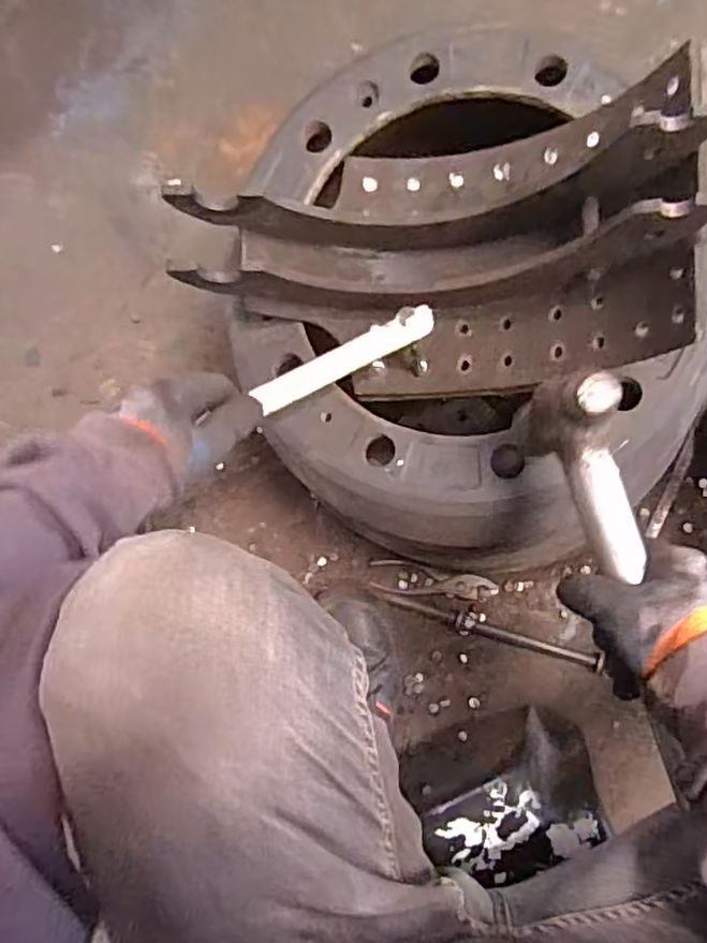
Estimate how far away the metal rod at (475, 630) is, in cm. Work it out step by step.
Edges: (372, 596), (603, 663)
True size parallel to the image plane ≈ 26.8 cm
Size in pixels = sqrt((603 - 372)^2 + (663 - 596)^2) = 241 px
Focal length ≈ 710 px
Depth = focal length * true size / size in pixels = 710 * 26.8 / 241 = 79.0 cm
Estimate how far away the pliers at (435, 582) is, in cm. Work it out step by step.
Edges: (370, 566), (499, 593)
True size parallel to the image plane ≈ 15.0 cm
Size in pixels = sqrt((499 - 370)^2 + (593 - 566)^2) = 132 px
Depth = focal length * true size / size in pixels = 710 * 15.0 / 132 = 80.7 cm
